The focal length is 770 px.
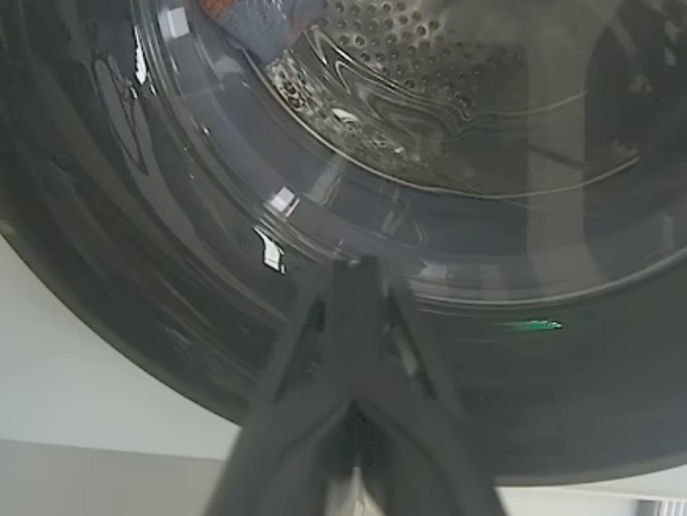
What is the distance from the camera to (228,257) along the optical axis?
0.373m

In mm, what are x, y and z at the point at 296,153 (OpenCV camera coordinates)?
(-25, -53, 395)

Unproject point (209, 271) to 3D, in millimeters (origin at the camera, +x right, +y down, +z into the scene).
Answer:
(-64, 6, 374)

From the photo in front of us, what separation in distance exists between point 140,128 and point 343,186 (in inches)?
4.23

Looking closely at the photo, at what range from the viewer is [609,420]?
36.7 centimetres

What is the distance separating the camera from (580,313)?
0.357m

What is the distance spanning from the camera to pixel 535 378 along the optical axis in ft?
1.213

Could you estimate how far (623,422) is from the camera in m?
0.366

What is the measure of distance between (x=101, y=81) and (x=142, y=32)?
0.093ft

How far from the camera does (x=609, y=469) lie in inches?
14.75

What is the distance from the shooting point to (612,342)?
35.3 cm

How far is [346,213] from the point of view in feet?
1.290

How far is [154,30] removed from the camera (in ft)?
1.114

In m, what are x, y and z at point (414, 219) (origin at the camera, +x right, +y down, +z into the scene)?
(0.036, -0.019, 0.395)
